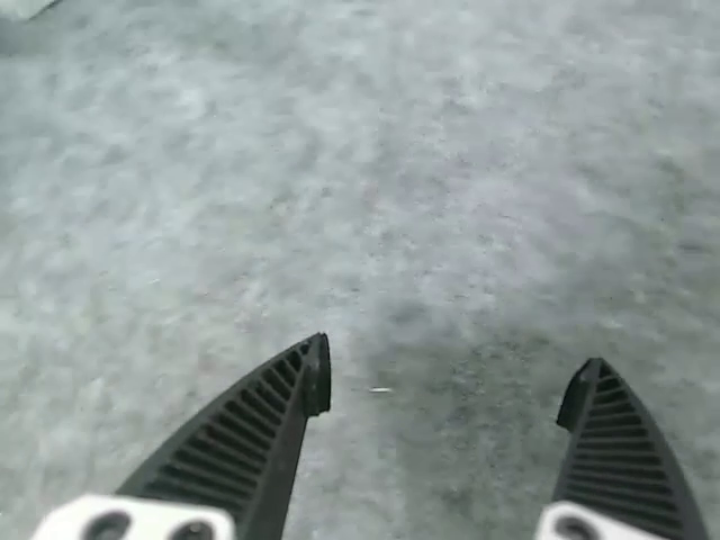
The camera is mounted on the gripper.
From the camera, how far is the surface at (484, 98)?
16.8 cm
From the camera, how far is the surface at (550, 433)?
14.0 cm
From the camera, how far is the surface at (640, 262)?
14.9 cm
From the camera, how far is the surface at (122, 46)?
18.8 cm
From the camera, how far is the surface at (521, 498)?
13.7 cm
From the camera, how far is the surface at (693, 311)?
14.5 cm
